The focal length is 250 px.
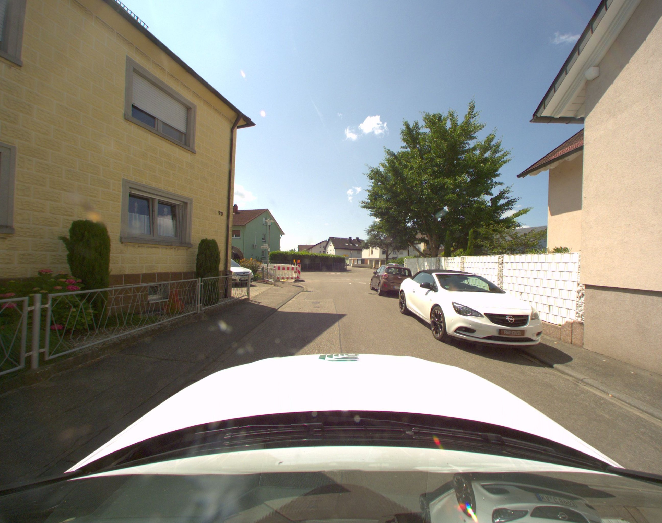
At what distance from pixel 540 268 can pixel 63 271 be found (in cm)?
1010

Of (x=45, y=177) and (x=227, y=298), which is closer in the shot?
(x=45, y=177)

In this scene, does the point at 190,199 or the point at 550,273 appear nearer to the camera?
the point at 550,273

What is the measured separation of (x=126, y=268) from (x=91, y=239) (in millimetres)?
1562

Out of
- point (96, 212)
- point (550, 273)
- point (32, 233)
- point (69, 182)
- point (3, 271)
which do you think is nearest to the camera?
point (3, 271)

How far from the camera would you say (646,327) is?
3.91 meters

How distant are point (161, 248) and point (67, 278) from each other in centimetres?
222

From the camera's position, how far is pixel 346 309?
7910 millimetres

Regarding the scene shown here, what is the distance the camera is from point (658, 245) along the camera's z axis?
3.77m

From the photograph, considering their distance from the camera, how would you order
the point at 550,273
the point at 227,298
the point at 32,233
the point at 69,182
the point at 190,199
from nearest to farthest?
1. the point at 32,233
2. the point at 69,182
3. the point at 550,273
4. the point at 190,199
5. the point at 227,298

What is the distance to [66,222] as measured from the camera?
194 inches

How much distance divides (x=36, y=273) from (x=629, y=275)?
1043cm

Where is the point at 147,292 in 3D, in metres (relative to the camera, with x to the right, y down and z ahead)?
(-4.89, 0.83, 6.43)

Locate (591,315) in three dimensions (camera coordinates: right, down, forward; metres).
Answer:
(4.91, 1.04, 4.75)

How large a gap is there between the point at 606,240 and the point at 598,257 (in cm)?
34

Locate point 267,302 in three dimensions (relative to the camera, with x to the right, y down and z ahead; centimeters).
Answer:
(-237, 147, 857)

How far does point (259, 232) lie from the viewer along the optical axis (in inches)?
1589

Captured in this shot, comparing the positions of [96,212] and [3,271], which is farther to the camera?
[96,212]

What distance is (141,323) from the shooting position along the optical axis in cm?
517

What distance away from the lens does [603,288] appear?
456cm

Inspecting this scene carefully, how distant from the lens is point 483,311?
4.49 m

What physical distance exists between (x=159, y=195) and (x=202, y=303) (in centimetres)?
323

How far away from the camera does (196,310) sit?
587cm
